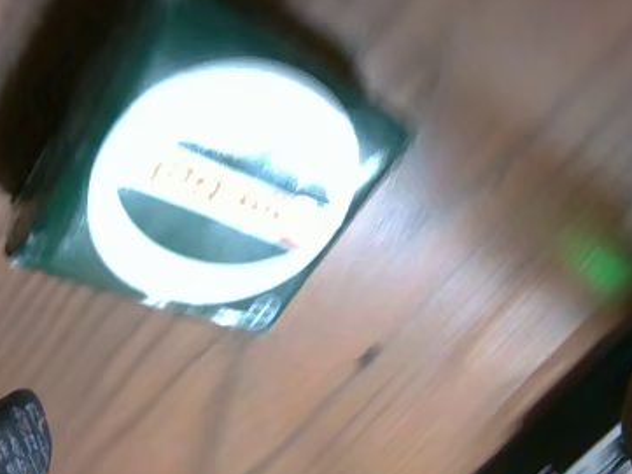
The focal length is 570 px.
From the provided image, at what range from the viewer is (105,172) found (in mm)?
104

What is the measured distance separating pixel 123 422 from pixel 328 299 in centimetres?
7.5

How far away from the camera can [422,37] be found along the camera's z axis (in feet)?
0.464

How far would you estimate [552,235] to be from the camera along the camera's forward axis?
20.9 centimetres

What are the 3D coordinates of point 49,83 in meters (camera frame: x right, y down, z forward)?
(-0.054, -0.031, 0.115)

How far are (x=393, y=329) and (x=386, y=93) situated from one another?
93mm

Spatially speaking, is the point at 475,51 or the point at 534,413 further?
the point at 534,413

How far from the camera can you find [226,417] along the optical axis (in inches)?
7.82

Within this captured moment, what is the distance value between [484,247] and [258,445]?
11.1cm

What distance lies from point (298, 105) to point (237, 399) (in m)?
0.119

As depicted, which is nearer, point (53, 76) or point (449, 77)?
point (53, 76)

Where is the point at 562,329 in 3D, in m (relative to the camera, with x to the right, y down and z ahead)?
(0.110, 0.041, 0.251)

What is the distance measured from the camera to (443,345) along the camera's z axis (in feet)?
0.734

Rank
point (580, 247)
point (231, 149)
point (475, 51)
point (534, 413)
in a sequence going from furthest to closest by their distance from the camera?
point (534, 413) → point (580, 247) → point (475, 51) → point (231, 149)

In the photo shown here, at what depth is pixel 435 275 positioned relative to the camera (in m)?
0.197

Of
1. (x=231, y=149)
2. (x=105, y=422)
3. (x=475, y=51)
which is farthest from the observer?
(x=105, y=422)

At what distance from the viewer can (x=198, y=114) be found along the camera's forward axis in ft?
0.342

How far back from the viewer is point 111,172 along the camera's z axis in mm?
104

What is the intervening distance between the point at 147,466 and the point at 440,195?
0.136m

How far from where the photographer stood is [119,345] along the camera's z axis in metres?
0.163

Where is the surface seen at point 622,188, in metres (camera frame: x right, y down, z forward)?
(0.114, -0.018, 0.209)

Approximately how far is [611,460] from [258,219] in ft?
0.906
